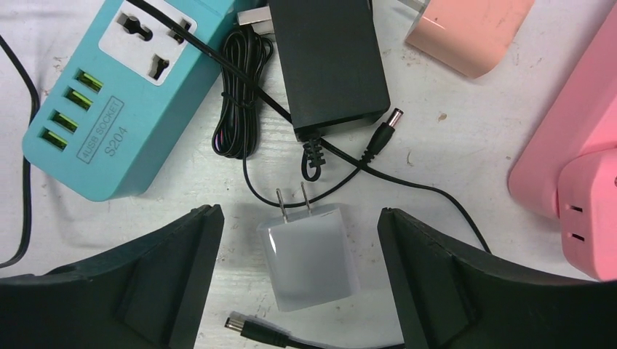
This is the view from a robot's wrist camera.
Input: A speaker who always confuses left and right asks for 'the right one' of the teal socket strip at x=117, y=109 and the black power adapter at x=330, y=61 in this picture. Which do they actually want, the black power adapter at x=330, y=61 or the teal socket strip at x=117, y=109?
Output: the teal socket strip
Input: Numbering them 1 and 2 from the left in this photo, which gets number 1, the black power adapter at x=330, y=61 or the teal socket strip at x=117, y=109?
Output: the teal socket strip
